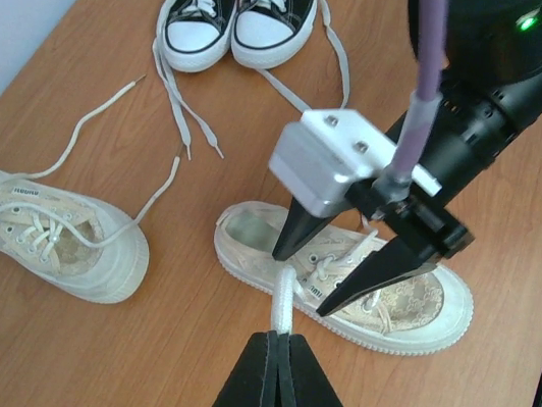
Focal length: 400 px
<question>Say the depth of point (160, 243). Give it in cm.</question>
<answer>43.8 cm</answer>
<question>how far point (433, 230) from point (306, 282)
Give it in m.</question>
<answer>0.165 m</answer>
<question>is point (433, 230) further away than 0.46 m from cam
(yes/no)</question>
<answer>no</answer>
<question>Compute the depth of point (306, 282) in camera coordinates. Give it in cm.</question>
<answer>35.2 cm</answer>
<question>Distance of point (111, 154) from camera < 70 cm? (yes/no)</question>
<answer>yes</answer>
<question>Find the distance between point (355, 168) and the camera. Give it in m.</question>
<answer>0.165 m</answer>
